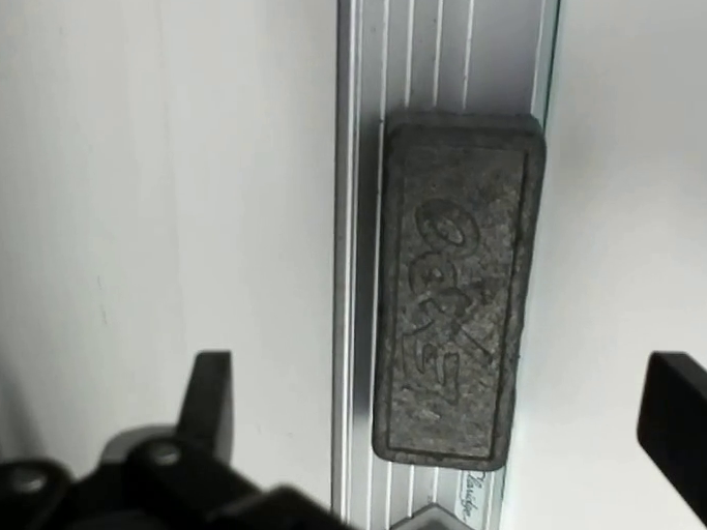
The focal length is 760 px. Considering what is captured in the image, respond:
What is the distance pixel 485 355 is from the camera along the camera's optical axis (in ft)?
0.848

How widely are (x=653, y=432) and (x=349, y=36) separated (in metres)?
0.149

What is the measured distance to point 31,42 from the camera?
66.4 centimetres

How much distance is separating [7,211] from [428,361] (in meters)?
0.734

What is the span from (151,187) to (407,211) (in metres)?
0.328

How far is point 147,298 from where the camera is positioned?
1.901ft

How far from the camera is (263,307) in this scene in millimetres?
447

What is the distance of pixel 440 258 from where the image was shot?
24.9cm

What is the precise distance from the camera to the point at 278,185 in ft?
1.337

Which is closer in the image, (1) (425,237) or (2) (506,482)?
(1) (425,237)

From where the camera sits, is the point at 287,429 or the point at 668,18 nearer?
the point at 668,18

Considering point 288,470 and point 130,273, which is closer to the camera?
point 288,470

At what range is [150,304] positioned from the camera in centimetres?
57.9

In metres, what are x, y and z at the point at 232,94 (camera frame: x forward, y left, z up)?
(0.422, 0.068, 0.094)

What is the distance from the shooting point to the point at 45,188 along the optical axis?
0.722 meters

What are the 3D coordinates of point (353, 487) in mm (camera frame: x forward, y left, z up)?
(306, 0, -90)

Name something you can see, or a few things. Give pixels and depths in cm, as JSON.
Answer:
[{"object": "tray ledge", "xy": [493, 11], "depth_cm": 25.3}, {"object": "eraser", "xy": [458, 301], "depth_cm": 25.4}]
